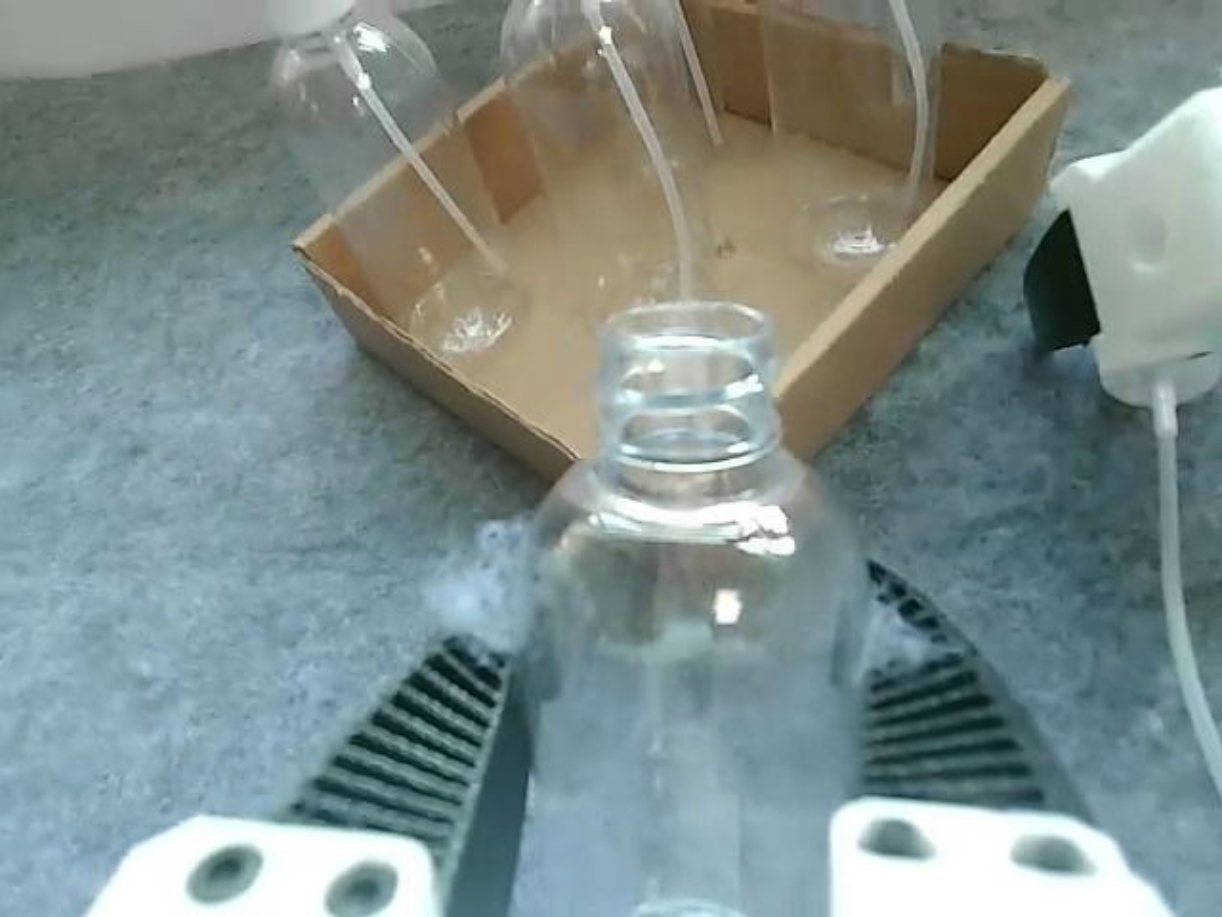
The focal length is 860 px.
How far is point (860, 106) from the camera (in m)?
0.219
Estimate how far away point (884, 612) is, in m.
0.111
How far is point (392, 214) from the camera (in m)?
0.235
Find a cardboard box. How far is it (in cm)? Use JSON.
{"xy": [846, 329], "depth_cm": 18.3}
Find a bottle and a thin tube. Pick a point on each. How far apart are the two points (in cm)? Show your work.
Bottle: at (371, 123), depth ≈ 21.2 cm
Thin tube: at (1165, 392), depth ≈ 18.9 cm
Difference in the image plane ≈ 19.2 cm
Depth difference = 21.2 − 18.9 = 2.3 cm
Distance = √(difference in the image plane² + depth difference²) = √(19.2² + 2.3²) = 19.3 cm
